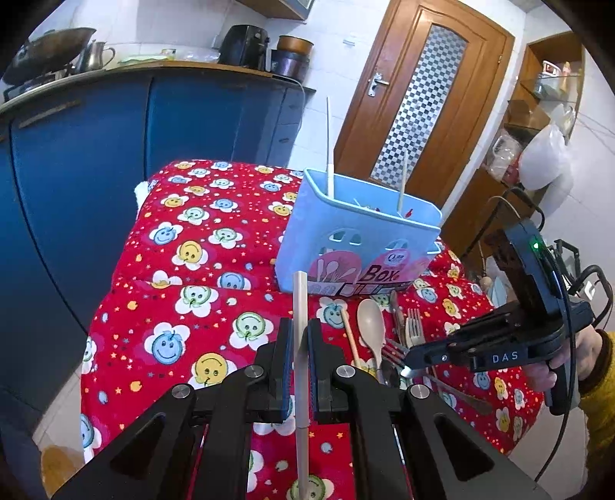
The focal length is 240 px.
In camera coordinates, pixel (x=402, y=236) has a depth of 8.3 in.
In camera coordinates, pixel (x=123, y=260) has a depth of 8.1 in.
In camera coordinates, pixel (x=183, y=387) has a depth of 2.7 in.
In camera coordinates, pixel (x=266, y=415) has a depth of 2.6 in.
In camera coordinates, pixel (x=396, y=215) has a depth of 10.5 in.
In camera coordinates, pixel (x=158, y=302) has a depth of 7.1 in.
